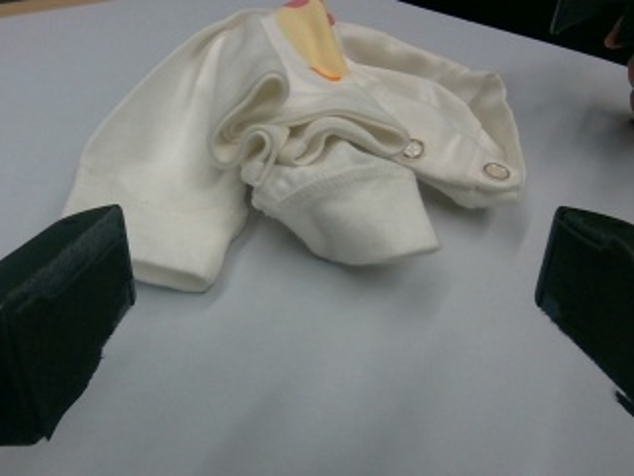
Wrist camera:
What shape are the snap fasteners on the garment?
The snap fasteners are round, like small rings.
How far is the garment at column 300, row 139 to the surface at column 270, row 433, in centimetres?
About 10.9 cm
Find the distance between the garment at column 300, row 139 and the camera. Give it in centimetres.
About 17.5 cm
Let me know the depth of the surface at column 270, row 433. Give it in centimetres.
About 12.6 cm
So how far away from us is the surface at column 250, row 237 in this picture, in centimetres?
About 18.8 cm
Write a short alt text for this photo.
Crumpled baby garment between dark gripper fingers
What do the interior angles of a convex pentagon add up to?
The interior angles of a convex pentagon add up to 540 degrees.
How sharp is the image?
Slightly soft and low in detail
